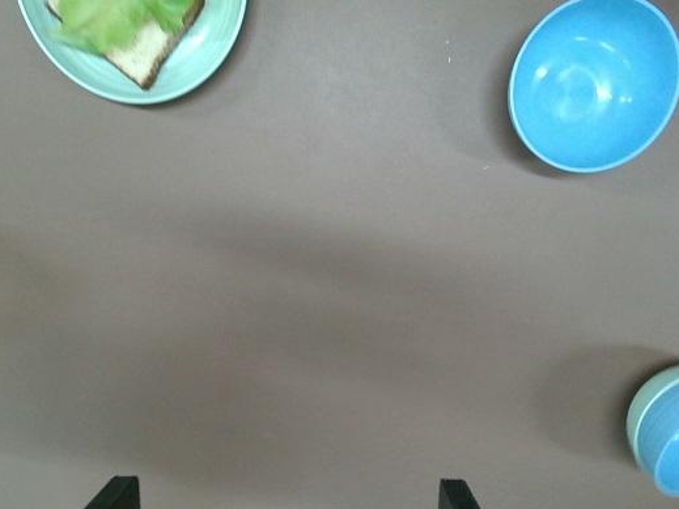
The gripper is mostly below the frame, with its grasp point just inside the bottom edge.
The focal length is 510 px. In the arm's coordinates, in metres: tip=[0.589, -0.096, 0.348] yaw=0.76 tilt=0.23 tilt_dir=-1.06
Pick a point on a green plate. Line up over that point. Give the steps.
Green plate: at (207, 43)
Where the gripper would land: (331, 253)
Gap right in the picture: about -0.107 m
Gap up in the picture: about 0.191 m
Picture right, in the arm's axes = (cos(yaw), sin(yaw)) = (cos(0.76), sin(0.76)) = (0.725, 0.689)
Picture up, in the arm's axes = (-sin(yaw), cos(yaw)) = (-0.689, 0.725)
Move = gap right * picture right + gap up * picture up = -0.107 * (0.725, 0.689) + 0.191 * (-0.689, 0.725) = (-0.209, 0.065) m
New position = tip + move = (0.589, -0.096) + (-0.209, 0.065) = (0.380, -0.031) m
Distance to move = sqrt((-0.209)^2 + 0.065^2) = 0.219 m
Lined up before moving (within 0.02 m)? 0.219 >= 0.02, so no
